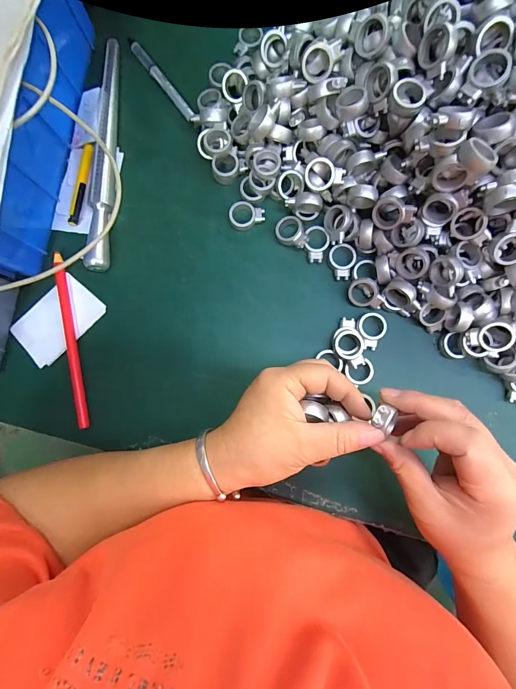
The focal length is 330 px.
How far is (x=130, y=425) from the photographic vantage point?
12.26 inches

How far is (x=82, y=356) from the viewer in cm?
31.9

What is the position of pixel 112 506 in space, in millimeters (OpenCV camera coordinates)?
(-97, 108, 221)

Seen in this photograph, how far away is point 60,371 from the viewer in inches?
12.54

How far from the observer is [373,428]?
0.21 meters

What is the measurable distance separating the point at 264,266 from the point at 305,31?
0.20 metres

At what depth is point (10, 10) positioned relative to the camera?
0.24m

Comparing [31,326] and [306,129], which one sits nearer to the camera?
[306,129]

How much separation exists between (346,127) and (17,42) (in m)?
0.25

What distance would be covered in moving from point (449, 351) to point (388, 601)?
0.20 m

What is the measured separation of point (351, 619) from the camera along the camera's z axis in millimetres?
184

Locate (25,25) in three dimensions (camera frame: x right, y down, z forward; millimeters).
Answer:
(-165, -226, 235)

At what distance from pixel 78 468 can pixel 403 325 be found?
297 millimetres

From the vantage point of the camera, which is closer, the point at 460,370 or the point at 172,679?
the point at 172,679

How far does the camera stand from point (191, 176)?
13.13 inches

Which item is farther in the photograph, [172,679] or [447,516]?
[447,516]

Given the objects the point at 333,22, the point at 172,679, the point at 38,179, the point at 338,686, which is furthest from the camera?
the point at 38,179

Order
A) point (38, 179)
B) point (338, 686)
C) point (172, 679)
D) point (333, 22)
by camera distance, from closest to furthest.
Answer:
point (172, 679) < point (338, 686) < point (333, 22) < point (38, 179)

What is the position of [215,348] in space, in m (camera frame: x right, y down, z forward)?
(-0.040, 0.004, 0.315)

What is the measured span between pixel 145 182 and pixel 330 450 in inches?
12.13

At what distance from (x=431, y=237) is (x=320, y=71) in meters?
0.17

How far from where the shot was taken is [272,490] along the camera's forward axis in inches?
11.83

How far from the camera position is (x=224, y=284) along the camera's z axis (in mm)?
322
